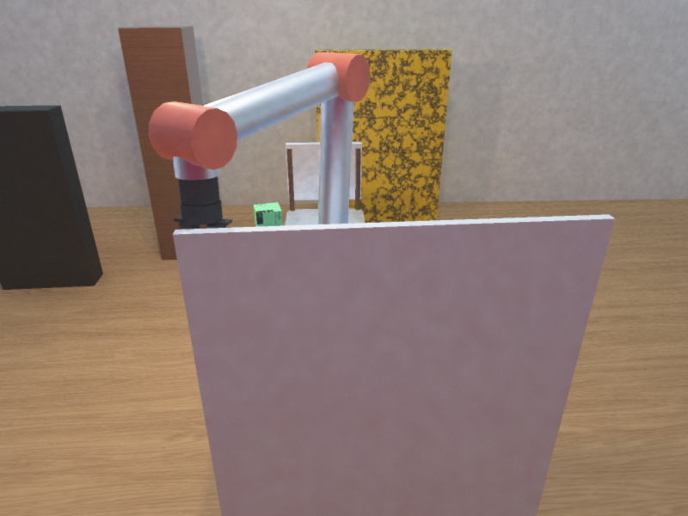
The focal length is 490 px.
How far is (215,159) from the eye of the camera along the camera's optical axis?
0.840 m

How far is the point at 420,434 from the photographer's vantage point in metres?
1.088

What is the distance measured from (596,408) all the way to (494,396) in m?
1.304

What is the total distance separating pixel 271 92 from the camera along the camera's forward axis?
3.103ft

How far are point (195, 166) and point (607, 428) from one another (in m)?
1.929

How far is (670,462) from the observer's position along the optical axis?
6.009 feet

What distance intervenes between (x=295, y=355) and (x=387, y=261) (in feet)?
0.865

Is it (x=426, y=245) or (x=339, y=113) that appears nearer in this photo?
(x=426, y=245)

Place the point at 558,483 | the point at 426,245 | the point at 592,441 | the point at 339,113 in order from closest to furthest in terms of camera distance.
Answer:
the point at 426,245, the point at 339,113, the point at 558,483, the point at 592,441

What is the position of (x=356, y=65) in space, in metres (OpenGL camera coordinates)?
(0.028, 0.426, -1.093)

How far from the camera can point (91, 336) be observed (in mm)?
2541

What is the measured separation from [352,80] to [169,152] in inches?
18.04

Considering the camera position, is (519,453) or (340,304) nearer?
(340,304)

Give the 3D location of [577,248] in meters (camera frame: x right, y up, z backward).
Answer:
(0.430, 0.018, -0.907)

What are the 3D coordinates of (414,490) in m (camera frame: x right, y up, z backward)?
(0.168, -0.552, -1.170)

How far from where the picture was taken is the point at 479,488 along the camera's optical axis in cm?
118.7

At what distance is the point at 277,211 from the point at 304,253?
564 mm

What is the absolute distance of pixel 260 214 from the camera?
4.566 feet

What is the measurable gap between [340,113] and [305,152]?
161.8 cm

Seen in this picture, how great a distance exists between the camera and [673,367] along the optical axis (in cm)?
231.4

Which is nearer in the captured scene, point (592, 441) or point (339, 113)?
point (339, 113)

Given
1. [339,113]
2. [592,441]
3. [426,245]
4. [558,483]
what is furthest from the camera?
[592,441]

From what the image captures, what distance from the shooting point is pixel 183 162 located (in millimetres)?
839
